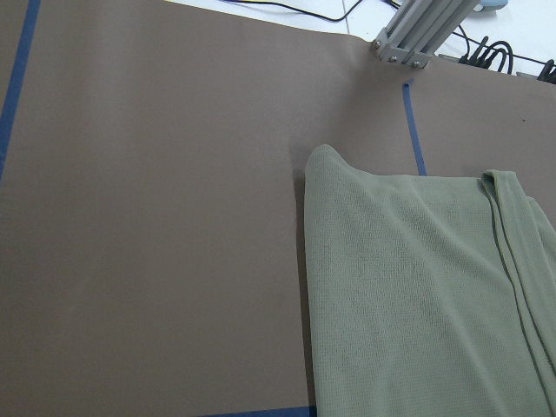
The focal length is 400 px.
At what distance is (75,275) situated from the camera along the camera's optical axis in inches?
11.68

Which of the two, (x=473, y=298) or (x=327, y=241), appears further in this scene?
(x=473, y=298)

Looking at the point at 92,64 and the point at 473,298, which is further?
the point at 473,298

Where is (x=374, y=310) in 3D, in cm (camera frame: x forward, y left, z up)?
(36.0, -8.6, -8.9)

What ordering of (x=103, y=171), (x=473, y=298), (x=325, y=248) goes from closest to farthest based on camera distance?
(x=103, y=171), (x=325, y=248), (x=473, y=298)

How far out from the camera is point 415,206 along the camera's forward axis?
0.42 metres

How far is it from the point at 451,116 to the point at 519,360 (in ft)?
0.93

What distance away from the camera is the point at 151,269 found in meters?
0.32

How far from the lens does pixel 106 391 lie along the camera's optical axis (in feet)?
0.90

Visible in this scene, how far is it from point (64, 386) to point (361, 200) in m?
0.29

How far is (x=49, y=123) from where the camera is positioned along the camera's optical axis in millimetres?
336

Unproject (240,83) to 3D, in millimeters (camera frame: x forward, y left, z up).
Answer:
(414, 39, 130)

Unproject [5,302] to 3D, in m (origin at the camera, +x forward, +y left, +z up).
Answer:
(0.276, 0.188, -0.063)

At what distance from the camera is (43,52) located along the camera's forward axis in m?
0.36

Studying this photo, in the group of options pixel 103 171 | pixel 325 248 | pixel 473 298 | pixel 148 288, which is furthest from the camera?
pixel 473 298

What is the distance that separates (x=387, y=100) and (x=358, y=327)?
268 mm

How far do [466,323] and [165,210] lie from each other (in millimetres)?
298

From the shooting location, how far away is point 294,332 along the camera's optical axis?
0.33 meters

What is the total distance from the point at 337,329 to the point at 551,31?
87.6 centimetres

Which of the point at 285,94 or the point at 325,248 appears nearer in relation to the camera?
the point at 325,248

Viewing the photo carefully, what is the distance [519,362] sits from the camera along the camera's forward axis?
1.260 feet

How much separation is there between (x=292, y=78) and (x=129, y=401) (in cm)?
34.0

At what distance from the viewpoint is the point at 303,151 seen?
1.338 feet
